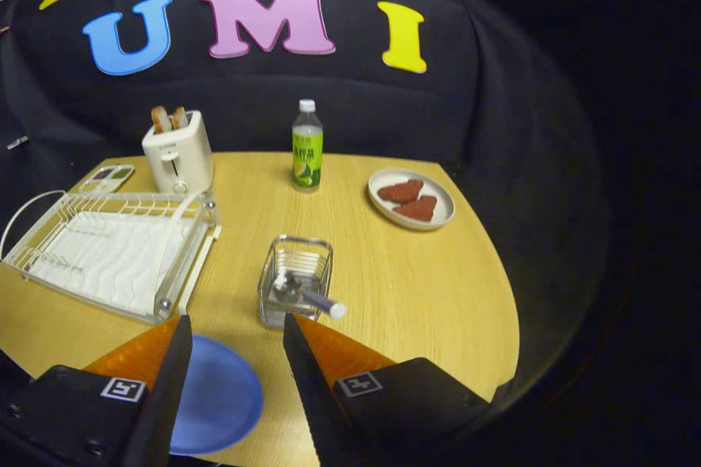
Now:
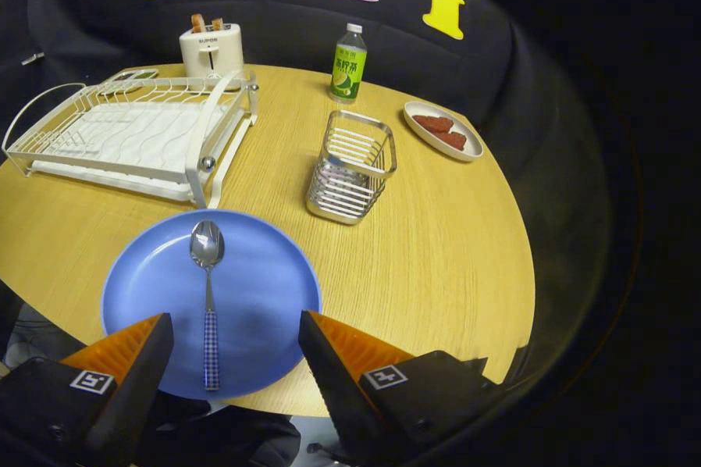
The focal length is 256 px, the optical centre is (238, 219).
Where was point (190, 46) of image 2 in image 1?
[152, 153]
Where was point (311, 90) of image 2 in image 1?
[276, 180]
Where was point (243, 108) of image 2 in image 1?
[206, 221]
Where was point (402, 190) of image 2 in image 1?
[360, 284]
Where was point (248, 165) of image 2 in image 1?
[212, 281]
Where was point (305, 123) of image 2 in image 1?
[267, 227]
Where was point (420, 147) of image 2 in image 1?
[384, 226]
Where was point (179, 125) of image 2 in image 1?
[152, 242]
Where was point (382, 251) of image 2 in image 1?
hidden
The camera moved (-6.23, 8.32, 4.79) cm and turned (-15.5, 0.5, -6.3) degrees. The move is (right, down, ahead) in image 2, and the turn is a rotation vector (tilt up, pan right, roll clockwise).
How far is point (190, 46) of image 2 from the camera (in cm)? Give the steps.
Same point in image 1: (152, 153)
Lens distortion: too large to triangulate
Estimated depth ≈ 37.0 cm
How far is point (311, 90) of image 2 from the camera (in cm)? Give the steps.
Same point in image 1: (276, 180)
Lens distortion: too large to triangulate
Estimated depth ≈ 48.1 cm
